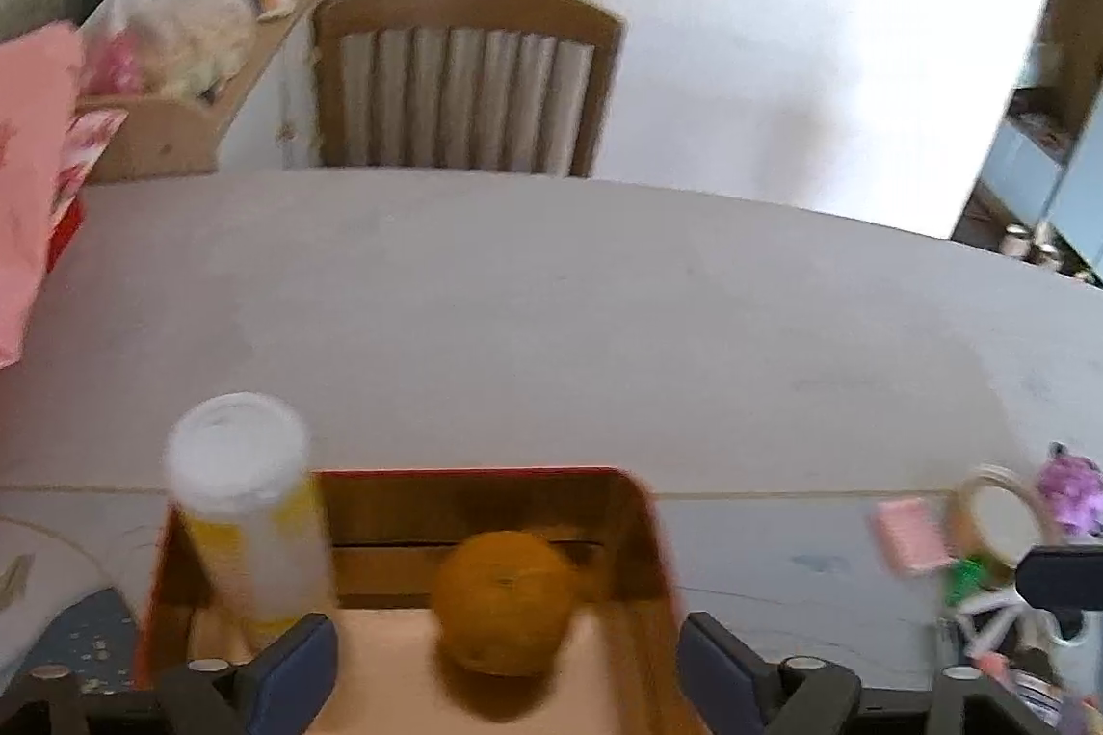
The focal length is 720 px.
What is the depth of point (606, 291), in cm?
45.1
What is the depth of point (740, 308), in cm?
45.7
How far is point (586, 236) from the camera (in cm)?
48.9
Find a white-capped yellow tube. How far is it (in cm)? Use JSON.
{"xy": [252, 516], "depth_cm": 19.8}
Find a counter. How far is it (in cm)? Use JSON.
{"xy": [614, 314], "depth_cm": 43.6}
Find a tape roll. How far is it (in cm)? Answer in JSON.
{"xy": [999, 516], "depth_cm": 33.7}
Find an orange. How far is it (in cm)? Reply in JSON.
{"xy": [505, 617], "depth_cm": 23.8}
